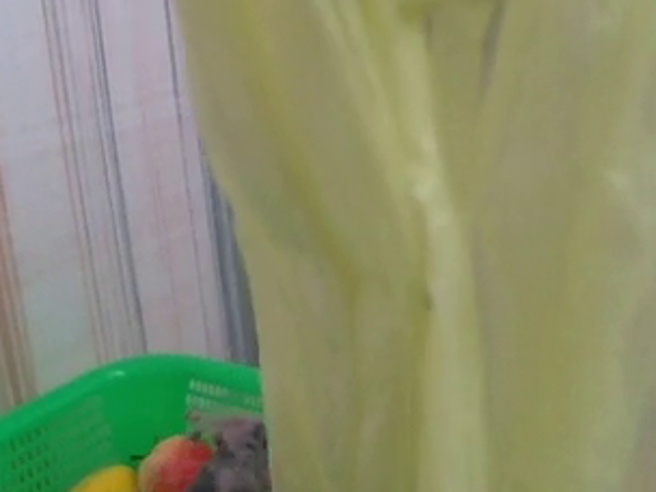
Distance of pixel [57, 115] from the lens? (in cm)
67.3 centimetres.
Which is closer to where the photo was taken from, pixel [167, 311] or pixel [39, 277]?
Pixel [39, 277].
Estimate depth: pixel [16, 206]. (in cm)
64.7 centimetres.
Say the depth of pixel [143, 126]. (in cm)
76.0 centimetres.
